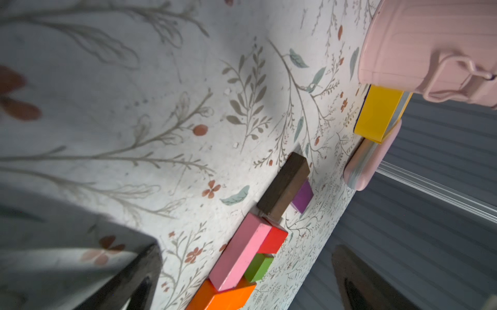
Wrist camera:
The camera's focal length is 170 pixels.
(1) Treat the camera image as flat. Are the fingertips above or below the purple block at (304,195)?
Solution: In the camera image, the fingertips are below the purple block at (304,195).
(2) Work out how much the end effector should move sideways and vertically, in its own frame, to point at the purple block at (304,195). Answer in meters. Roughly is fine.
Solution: Move the gripper 0.06 meters right and 0.04 meters down.
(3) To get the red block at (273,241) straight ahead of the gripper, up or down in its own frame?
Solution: To aim directly at the red block at (273,241), the end effector must shift, in its own frame, down.
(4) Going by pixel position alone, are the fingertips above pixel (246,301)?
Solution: Yes.
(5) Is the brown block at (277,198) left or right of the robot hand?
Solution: Right for the brown block at (277,198).
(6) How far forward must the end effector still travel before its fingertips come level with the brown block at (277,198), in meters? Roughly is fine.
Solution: About 0.06 meters, forward only.
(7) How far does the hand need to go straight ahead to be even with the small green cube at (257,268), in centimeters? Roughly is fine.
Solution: It's 5 centimeters.
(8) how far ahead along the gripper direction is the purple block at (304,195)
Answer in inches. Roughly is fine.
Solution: Estimated 4 inches.
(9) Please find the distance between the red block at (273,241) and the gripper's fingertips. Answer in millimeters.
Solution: The red block at (273,241) is 102 millimeters away.
